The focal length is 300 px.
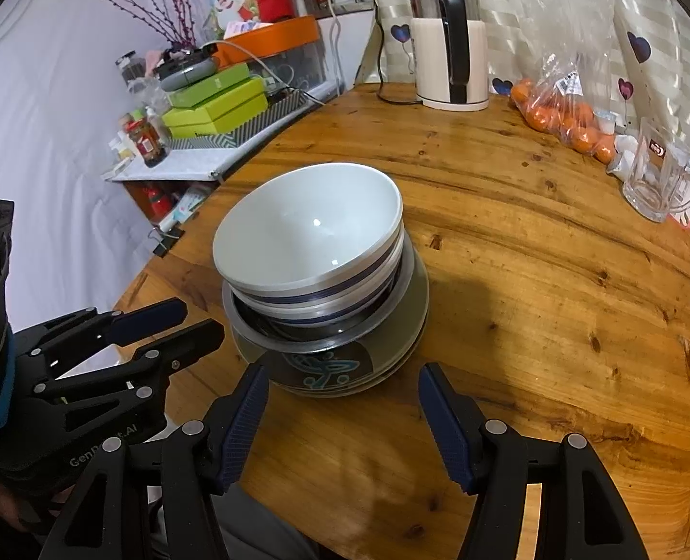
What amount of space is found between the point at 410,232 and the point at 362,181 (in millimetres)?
108

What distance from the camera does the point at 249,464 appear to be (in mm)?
173

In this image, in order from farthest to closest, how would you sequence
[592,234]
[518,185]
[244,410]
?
[518,185] > [592,234] > [244,410]

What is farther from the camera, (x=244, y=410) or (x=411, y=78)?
(x=411, y=78)

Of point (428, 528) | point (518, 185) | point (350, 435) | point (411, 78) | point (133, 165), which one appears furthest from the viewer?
point (133, 165)

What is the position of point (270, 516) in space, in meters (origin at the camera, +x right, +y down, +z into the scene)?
(-0.062, 0.198, 0.183)

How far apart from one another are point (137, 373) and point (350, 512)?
5.81 inches

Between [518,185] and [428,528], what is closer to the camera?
[428,528]

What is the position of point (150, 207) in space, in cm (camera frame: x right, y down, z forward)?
(-74.6, -28.8, 93.9)

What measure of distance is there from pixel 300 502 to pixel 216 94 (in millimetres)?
667

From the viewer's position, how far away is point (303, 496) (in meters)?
0.154

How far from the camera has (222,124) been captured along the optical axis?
0.500 metres

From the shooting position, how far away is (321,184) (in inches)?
7.58

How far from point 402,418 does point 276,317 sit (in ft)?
0.349

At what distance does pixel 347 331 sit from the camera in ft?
0.503

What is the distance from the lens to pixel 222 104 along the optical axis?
0.476 m

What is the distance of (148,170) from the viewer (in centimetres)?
61.2

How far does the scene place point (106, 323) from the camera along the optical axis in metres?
0.132

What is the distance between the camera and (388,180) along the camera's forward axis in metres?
0.164

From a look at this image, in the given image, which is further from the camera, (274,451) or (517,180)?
(517,180)

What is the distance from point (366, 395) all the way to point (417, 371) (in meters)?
0.039

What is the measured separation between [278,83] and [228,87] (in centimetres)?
14.6

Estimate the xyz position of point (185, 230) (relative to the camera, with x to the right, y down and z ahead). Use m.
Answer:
(-0.223, -0.071, 0.368)
